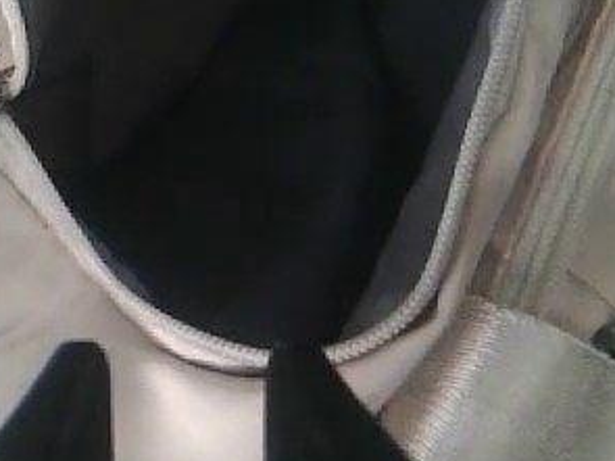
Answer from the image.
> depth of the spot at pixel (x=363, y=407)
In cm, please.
approx. 10.1 cm
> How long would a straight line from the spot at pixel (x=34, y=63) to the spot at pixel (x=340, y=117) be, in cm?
approx. 12.0 cm
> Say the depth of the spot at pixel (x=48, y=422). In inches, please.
approx. 3.9 in
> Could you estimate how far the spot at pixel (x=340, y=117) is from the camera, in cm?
approx. 35.4 cm
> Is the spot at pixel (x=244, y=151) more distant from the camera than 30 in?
no
